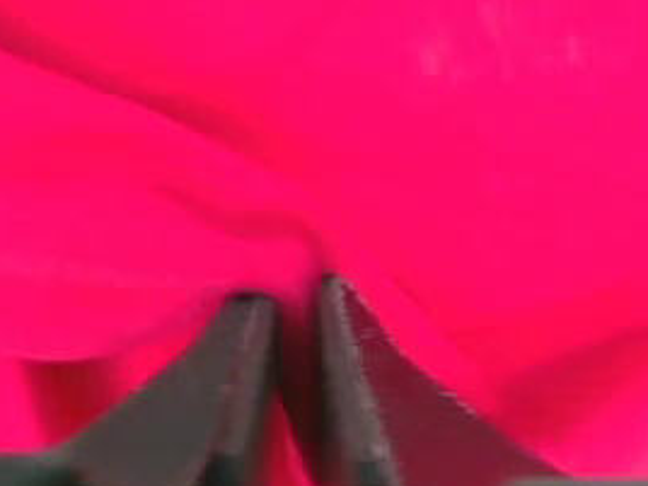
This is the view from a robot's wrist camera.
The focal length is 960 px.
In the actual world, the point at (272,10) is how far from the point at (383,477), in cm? 10.8 centimeters
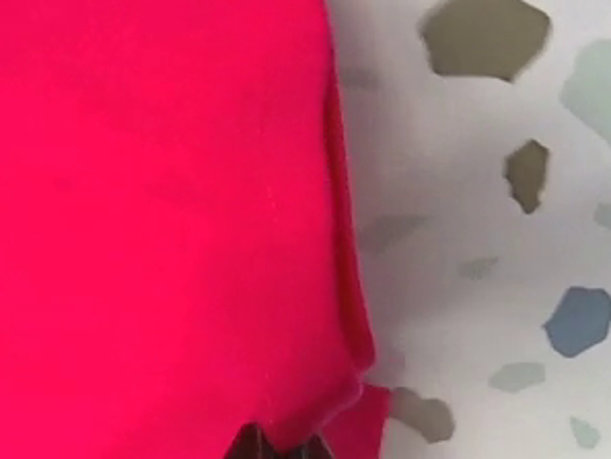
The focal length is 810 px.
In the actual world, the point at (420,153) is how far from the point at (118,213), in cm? 6.6 centimeters
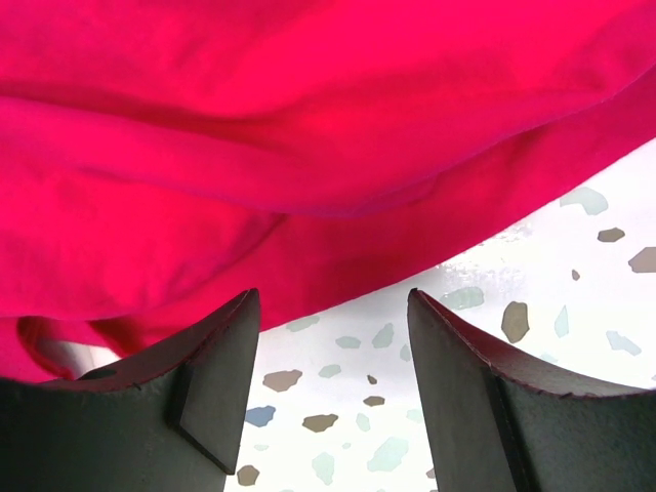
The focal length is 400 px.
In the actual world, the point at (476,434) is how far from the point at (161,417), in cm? 5.8 centimeters
